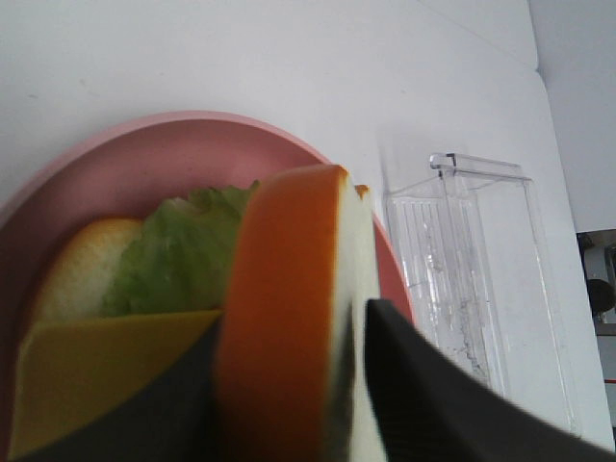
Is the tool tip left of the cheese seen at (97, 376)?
no
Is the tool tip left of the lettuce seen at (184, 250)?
no
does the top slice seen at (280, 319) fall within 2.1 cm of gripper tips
no
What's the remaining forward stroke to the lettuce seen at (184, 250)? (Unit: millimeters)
36 mm forward.
